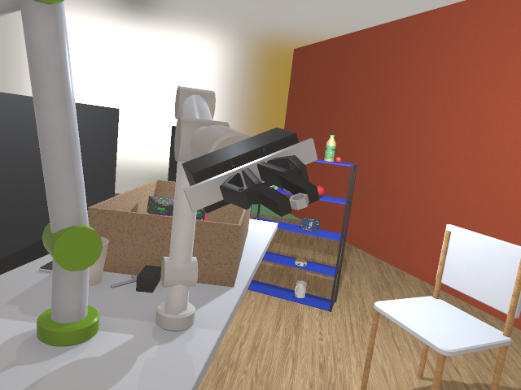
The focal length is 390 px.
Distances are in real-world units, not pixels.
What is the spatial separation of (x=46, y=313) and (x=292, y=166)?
0.629 m

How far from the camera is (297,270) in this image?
3.555m

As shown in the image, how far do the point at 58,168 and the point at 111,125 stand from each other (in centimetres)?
127.3

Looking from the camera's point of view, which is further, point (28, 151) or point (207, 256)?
point (28, 151)

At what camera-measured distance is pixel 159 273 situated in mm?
1006

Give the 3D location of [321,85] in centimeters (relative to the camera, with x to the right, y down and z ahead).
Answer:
(83.4, -148.6, 532.2)

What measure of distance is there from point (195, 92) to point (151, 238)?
0.465 metres

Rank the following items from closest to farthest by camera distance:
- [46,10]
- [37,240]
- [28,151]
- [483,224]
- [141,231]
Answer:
[46,10]
[141,231]
[28,151]
[37,240]
[483,224]

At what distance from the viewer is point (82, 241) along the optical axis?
26.93 inches

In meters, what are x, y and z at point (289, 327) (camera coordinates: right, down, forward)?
(0.183, 0.843, 2.483)

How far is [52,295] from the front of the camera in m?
0.709

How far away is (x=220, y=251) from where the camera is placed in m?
1.027

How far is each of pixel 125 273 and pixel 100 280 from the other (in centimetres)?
8.2

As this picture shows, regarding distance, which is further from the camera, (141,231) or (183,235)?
(141,231)

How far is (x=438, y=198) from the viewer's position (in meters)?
3.536

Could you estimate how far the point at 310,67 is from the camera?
5605mm

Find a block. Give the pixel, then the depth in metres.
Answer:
[148,279], 0.946 metres

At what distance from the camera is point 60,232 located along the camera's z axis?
669 mm
